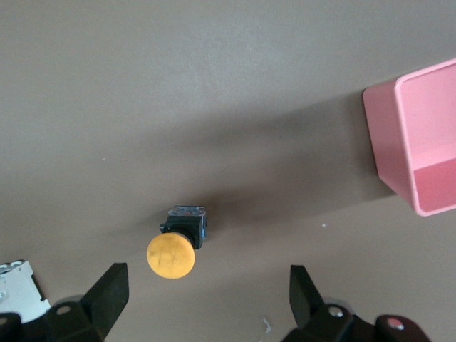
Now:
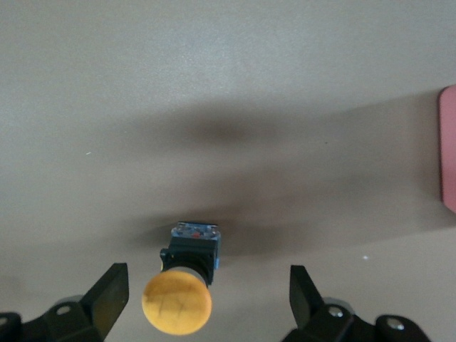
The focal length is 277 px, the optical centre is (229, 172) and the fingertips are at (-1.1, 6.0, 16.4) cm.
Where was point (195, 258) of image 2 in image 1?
[185, 228]
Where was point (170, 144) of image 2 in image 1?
[164, 148]
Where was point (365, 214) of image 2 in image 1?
[318, 190]
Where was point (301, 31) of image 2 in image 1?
[250, 56]
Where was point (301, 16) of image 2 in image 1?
[250, 45]
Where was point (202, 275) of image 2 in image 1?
[190, 239]
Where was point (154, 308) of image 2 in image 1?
[155, 260]
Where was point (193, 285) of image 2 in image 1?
[180, 241]
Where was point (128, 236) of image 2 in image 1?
[137, 220]
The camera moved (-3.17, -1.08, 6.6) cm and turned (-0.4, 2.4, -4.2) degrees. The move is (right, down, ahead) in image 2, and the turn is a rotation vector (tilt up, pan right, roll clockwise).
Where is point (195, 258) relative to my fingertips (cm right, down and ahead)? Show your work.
Same point in image 1: (185, 228)
Lens distortion: small
With the camera's turn undone = (185, 228) rotated by (0.4, -2.4, 4.2) degrees = (169, 223)
Shift in y = 223 − 258 = -35 px
Pixels from centre = 223 − 172 = 51 px
Depth = (focal length × move down − pixels from centre × move ahead) / shift = (277 × (-1.08) − 51 × 6.6) / (-35) = (-299.16 − 336.6) / (-35) = -635.76 / (-35) = 18.2 cm
Right of the camera = (x − centre x) × depth / focal length = (195 − 229) × 18.2 / 277 = -2.2 cm
Down from the camera = (y − centre y) × depth / focal length = (258 − 172) × 18.2 / 277 = 5.7 cm
From the fingertips = (right, down, depth) − fingertips = (-2.2, 5.7, 18.2) − (-1.1, 6.0, 16.4) = (-1.1, -0.3, 1.8) cm
Between the fingers? no
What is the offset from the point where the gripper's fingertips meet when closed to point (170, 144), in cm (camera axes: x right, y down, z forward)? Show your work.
Same point in image 1: (164, 148)
Lens distortion: small, but the parallax is too slight for a reliable depth
Estimated depth ≈ 20.4 cm
Right of the camera = (x − centre x) × depth / focal length = (170 − 229) × 20.4 / 277 = -4.3 cm
Down from the camera = (y − centre y) × depth / focal length = (144 − 172) × 20.4 / 277 = -2.1 cm
From the fingertips = (right, down, depth) − fingertips = (-4.3, -2.1, 20.4) − (-1.1, 6.0, 16.4) = (-3.2, -8.1, 4.0) cm
Between the fingers? no
